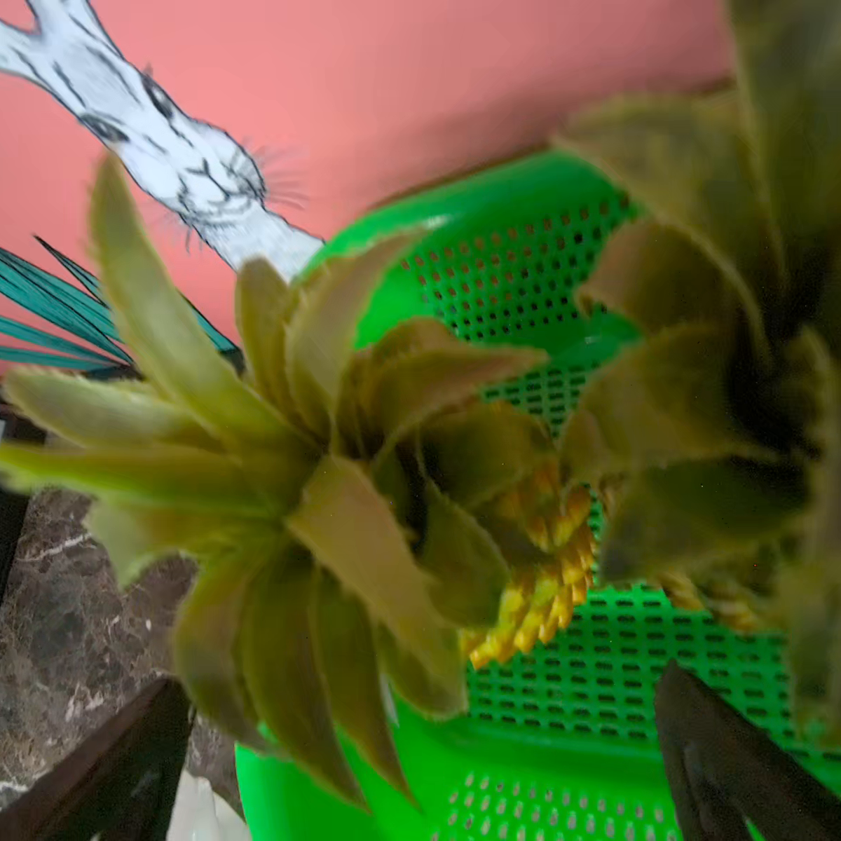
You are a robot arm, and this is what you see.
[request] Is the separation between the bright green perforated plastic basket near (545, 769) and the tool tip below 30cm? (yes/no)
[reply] Yes.
